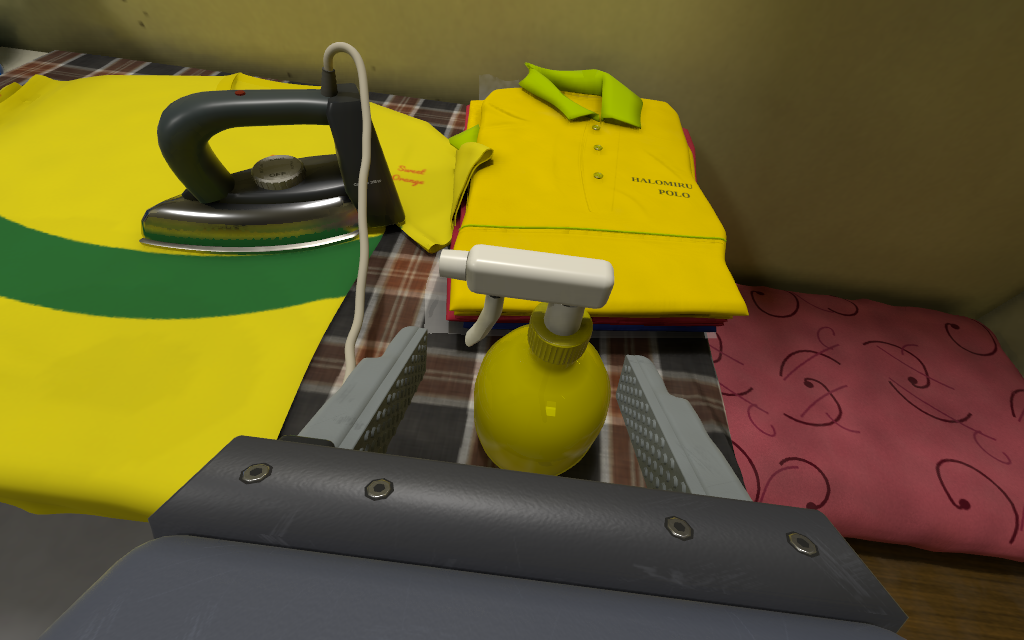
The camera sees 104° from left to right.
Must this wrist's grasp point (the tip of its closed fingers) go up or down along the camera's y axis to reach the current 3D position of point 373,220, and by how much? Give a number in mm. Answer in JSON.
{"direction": "up", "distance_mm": 118}

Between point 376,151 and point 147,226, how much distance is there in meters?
0.22

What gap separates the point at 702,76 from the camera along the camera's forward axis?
56.7cm

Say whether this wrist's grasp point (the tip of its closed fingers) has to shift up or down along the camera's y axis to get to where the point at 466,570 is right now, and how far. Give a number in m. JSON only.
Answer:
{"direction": "down", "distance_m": 0.019}

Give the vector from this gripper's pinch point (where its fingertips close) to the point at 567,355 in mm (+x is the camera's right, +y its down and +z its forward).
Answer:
(22, 0, 28)

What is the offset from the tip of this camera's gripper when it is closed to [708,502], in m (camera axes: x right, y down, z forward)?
(0.031, 0.016, -0.090)

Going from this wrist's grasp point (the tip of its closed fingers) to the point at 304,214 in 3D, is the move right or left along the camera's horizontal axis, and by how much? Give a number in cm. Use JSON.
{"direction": "left", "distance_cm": 20.0}

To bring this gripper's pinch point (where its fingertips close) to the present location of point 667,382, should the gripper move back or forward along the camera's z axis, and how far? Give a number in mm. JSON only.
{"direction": "forward", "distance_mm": 175}

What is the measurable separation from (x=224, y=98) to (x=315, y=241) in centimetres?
13.0

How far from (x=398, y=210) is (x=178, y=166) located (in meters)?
0.18

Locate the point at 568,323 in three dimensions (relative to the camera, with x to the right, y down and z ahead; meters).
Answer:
(0.026, 0.002, 0.182)

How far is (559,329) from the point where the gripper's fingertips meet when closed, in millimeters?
31

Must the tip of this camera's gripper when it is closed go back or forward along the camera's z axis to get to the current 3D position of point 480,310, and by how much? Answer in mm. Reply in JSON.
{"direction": "forward", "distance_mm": 143}

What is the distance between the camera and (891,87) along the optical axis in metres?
0.55

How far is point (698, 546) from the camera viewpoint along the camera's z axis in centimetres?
6.4

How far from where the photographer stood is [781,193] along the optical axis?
692 millimetres

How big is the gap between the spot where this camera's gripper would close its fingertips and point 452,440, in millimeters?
157

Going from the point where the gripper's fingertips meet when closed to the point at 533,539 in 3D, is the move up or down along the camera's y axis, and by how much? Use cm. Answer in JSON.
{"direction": "down", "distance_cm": 1.6}

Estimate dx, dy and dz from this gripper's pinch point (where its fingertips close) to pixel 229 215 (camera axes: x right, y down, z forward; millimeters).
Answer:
(-262, -113, 201)

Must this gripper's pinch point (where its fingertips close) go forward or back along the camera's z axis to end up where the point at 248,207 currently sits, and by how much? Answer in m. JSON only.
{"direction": "forward", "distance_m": 0.204}
